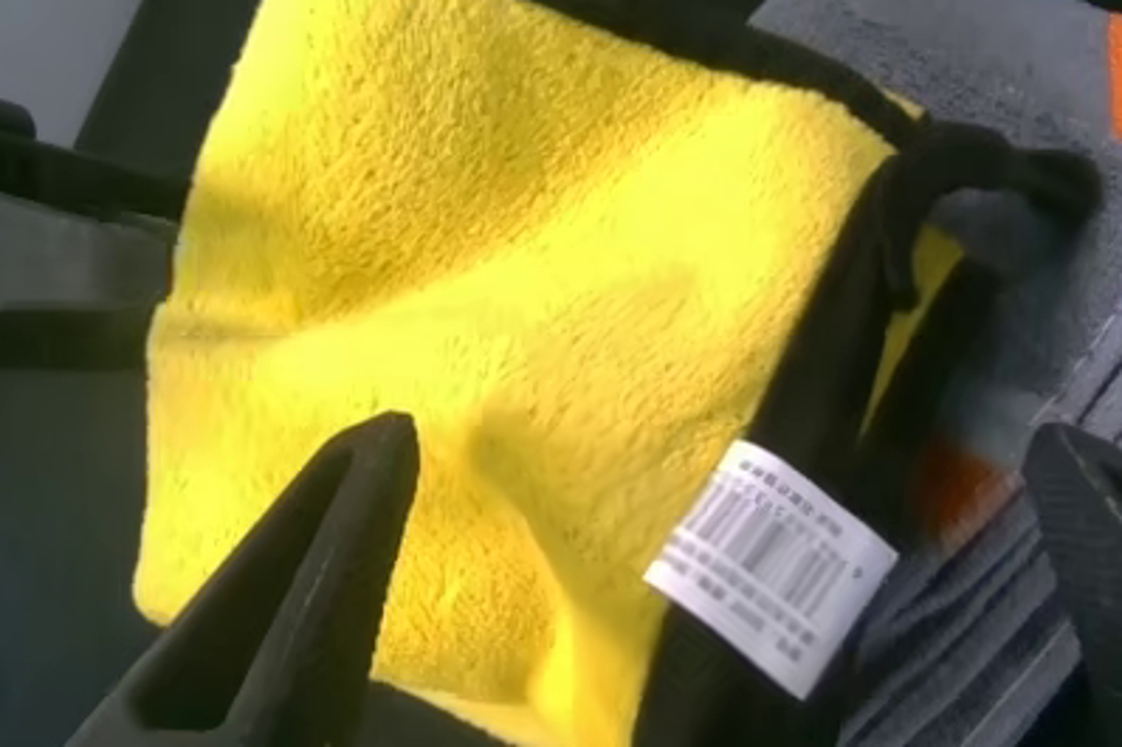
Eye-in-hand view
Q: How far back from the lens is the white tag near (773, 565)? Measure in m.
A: Roughly 0.129 m from the viewpoint.
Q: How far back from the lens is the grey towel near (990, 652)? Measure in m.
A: Roughly 0.174 m from the viewpoint.
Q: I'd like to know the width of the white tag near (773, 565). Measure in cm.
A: It's about 2.7 cm across.
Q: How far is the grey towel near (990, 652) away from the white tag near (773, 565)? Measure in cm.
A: Straight line: 6.8 cm.
